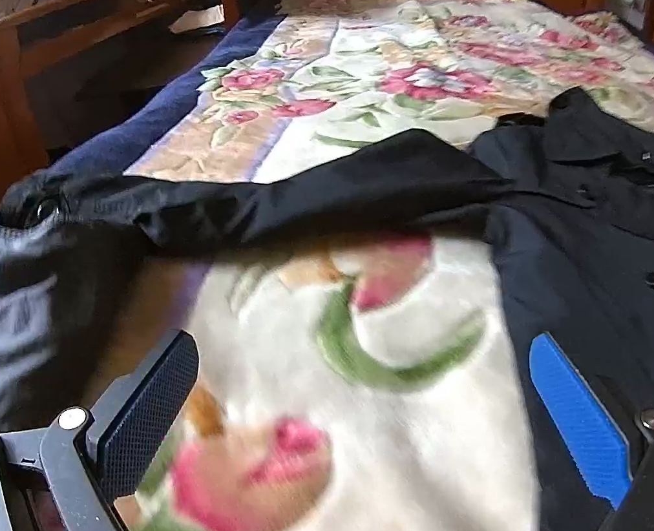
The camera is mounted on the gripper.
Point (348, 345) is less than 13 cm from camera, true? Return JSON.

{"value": false}

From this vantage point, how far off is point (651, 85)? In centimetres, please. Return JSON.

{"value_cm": 61.8}

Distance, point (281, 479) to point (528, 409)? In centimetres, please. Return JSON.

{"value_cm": 13.4}

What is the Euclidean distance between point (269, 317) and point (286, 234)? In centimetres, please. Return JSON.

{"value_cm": 7.0}

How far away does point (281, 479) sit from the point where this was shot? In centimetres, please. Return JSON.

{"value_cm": 17.9}

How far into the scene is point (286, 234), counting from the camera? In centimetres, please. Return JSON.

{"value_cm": 29.9}

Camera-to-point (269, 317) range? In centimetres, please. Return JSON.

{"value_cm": 26.0}

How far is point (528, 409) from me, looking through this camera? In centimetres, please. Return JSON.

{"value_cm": 18.8}

